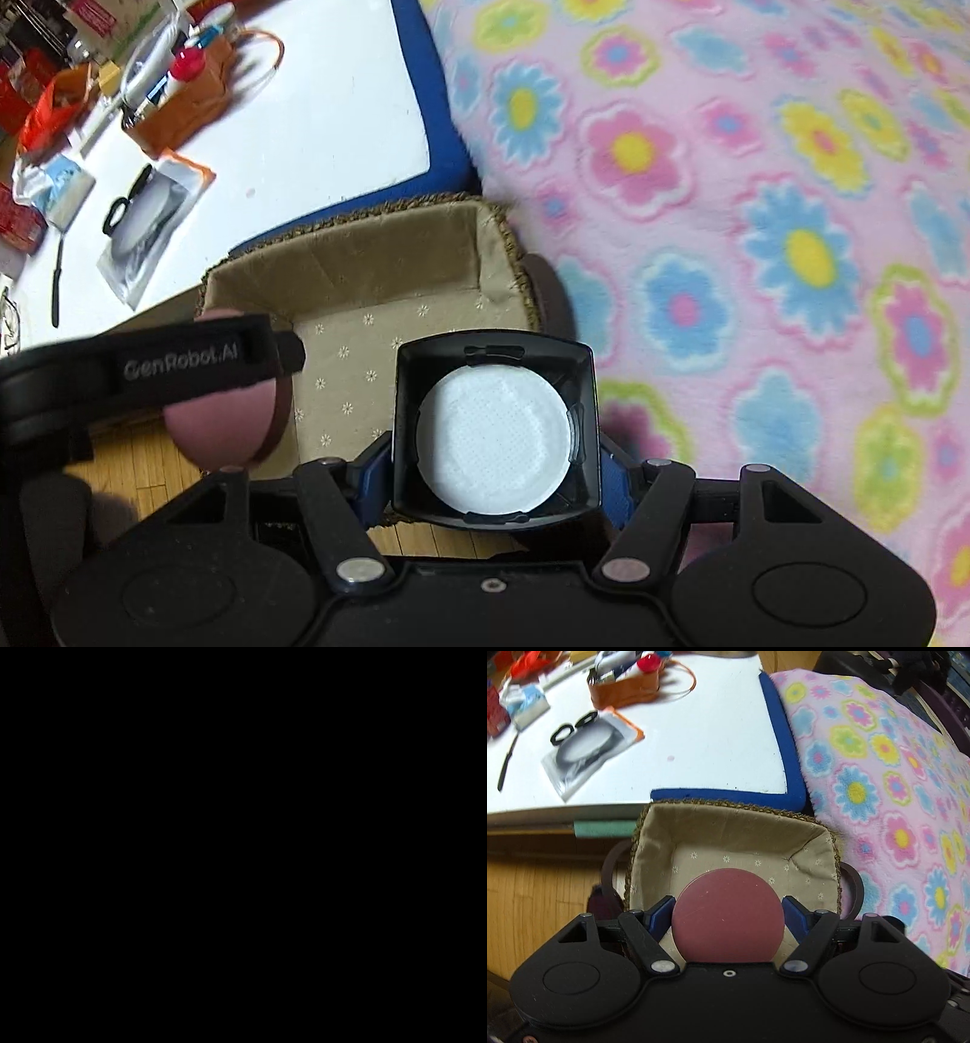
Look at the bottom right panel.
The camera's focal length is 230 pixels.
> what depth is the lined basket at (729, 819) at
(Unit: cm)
25.5 centimetres
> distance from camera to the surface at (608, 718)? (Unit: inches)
11.4 inches
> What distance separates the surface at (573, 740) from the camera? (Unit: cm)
26.7 centimetres
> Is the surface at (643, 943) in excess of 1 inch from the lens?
Yes
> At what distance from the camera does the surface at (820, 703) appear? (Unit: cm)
30.5 centimetres
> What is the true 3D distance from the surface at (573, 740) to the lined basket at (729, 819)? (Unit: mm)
287 millimetres
